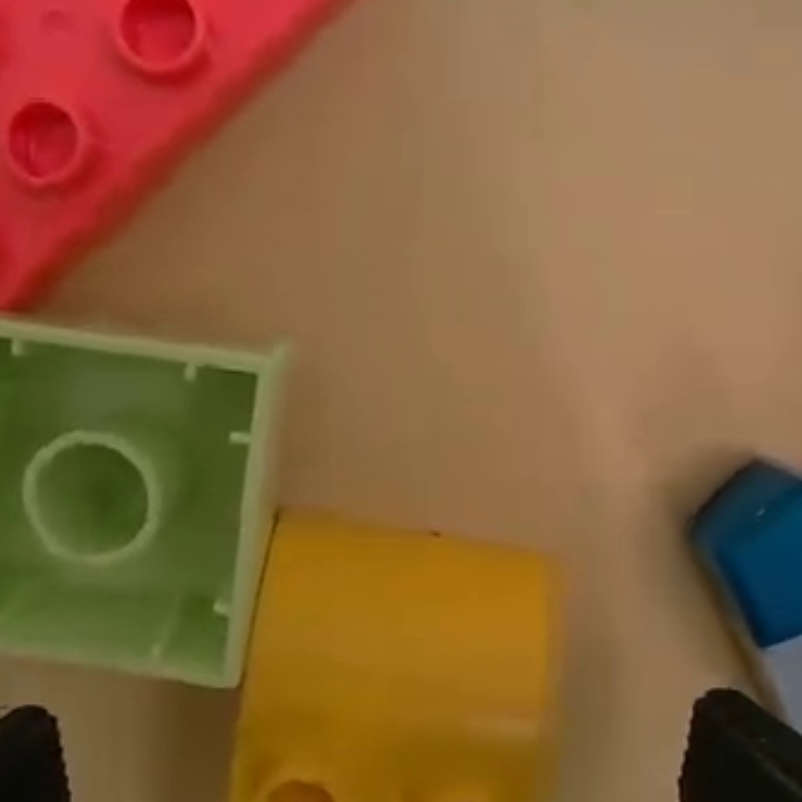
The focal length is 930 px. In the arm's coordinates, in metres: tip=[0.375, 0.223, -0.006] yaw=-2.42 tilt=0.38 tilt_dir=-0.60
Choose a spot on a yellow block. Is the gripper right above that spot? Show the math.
Yellow block: at (391, 655)
Spot straight below the gripper: (375, 750)
Error right in the picture ≈ 0.002 m
Error up in the picture ≈ 0.009 m
Picture right, in the arm's axes = (cos(yaw), sin(yaw)) = (cos(-2.42), sin(-2.42)) = (-0.751, -0.661)
Picture up, in the arm's axes = (-sin(yaw), cos(yaw)) = (0.661, -0.751)
Move = error right * picture right + error up * picture up = 0.002 * (-0.751, -0.661) + 0.009 * (0.661, -0.751) = (0.004, -0.008) m
New position = tip + move = (0.375, 0.223) + (0.004, -0.008) = (0.379, 0.215) m
Length of the move = sqrt(0.004^2 + (-0.008)^2) = 0.009 m
Lined up (within 0.02 m)? 0.009 < 0.02, so yes
